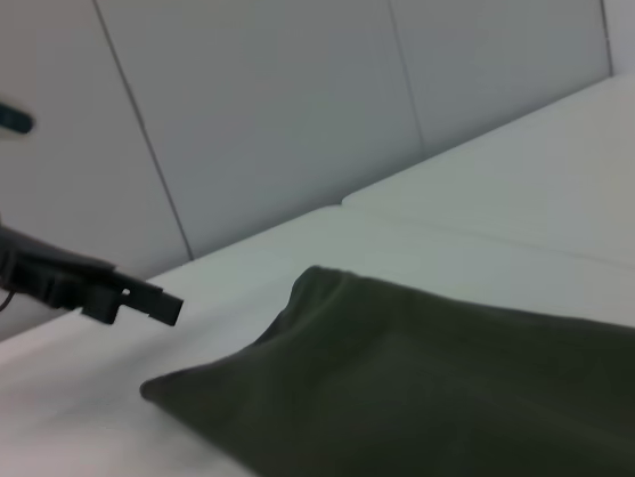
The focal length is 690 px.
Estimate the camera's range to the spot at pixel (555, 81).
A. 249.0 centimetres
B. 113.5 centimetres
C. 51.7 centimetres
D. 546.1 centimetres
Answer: B
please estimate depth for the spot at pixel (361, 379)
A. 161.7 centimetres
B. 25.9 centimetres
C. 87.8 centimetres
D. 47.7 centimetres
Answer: D
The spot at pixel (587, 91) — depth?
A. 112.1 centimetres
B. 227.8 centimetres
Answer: A
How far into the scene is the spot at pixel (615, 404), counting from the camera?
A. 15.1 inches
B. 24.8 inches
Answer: A
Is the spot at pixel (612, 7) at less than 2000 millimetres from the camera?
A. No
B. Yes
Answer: B
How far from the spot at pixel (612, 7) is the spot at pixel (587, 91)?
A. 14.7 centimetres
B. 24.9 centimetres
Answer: A
